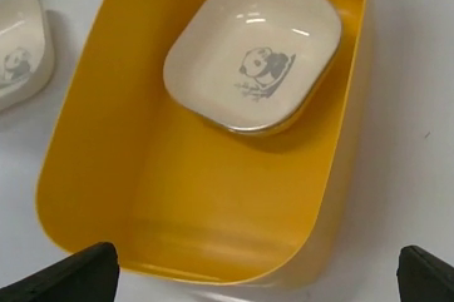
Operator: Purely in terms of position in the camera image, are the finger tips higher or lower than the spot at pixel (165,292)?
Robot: Higher.
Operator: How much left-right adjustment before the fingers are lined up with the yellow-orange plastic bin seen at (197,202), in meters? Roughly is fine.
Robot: Left 0.06 m.
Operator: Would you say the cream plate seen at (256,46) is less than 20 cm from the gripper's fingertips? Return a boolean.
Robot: False
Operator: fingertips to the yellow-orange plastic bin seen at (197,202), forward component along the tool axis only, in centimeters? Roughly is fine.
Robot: 19 cm.
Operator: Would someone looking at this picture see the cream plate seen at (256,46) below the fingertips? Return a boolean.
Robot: False.
